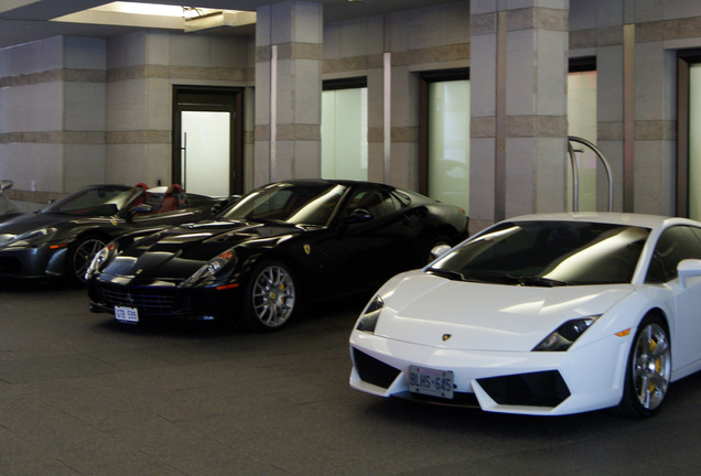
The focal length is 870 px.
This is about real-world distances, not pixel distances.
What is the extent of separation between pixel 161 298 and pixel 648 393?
4.28 meters

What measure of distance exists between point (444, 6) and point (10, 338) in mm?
11093

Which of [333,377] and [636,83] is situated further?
[636,83]

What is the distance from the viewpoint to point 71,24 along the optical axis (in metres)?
18.3

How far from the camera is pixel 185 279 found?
25.3 ft

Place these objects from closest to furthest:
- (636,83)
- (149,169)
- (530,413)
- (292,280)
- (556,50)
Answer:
1. (530,413)
2. (292,280)
3. (556,50)
4. (636,83)
5. (149,169)

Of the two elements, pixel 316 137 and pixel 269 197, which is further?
pixel 316 137

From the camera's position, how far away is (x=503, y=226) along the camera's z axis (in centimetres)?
664

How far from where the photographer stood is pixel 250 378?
6.38 m

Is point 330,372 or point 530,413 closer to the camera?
point 530,413

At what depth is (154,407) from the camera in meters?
5.61

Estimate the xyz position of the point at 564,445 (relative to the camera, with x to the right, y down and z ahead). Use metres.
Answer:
(1.19, 1.16, 4.83)

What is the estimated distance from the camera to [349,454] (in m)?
4.70

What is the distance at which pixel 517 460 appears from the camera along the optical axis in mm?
4590

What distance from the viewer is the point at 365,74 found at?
58.8ft

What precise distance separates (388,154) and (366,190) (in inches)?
326

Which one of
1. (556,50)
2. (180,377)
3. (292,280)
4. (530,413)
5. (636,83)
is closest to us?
(530,413)

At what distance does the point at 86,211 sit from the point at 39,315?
9.43 feet

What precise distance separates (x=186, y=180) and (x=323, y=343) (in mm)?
13439

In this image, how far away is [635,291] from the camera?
17.5 ft

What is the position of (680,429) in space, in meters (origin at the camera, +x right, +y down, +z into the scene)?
(1.95, 1.13, 5.12)

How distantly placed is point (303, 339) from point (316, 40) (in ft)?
25.2

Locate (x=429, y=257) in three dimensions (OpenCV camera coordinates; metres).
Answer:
(0.90, 0.22, 9.91)
